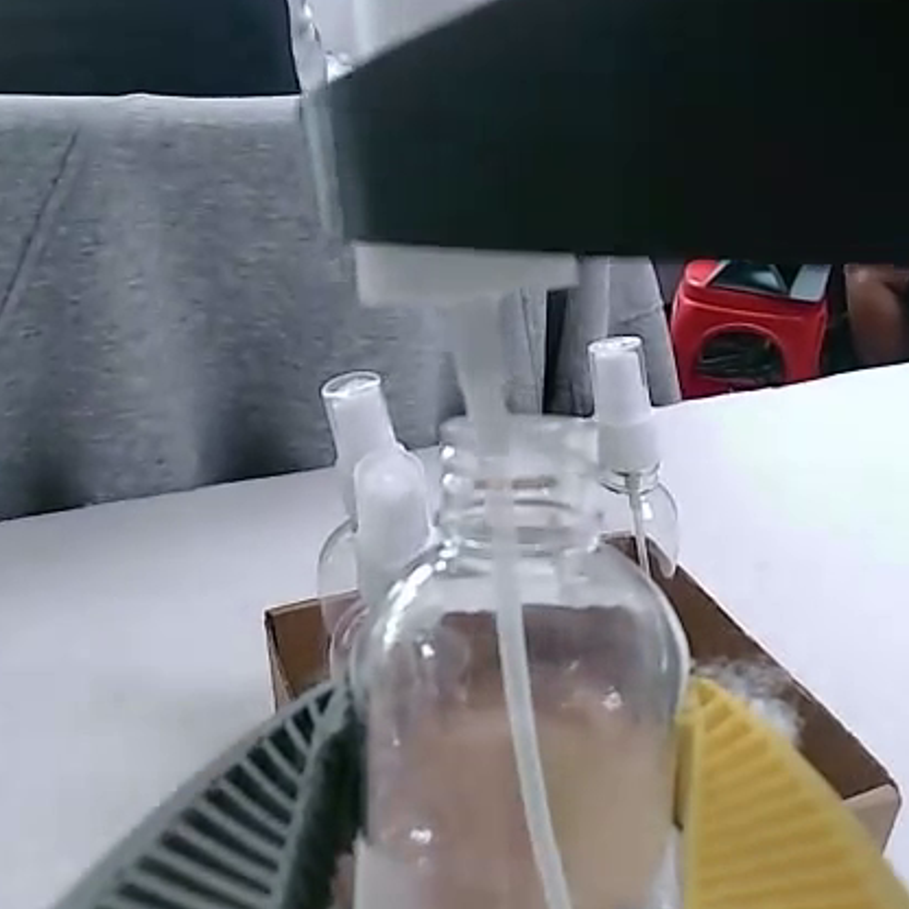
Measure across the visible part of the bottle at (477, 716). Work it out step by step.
Physical size ≈ 3.7 cm
Endpoints: (361, 716), (674, 716)
Size in the image = 674 - 361 = 313 px
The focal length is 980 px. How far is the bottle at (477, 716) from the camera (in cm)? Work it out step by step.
Distance = focal length · physical size / size in the image = 980 · 3.7 / 313 = 11.6 cm
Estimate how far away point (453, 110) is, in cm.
6.9
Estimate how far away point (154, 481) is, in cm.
52.9
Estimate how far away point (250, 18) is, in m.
0.841
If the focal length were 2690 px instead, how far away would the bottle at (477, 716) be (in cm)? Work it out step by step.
Distance = focal length · physical size / size in the image = 2690 · 3.7 / 313 = 31.8 cm
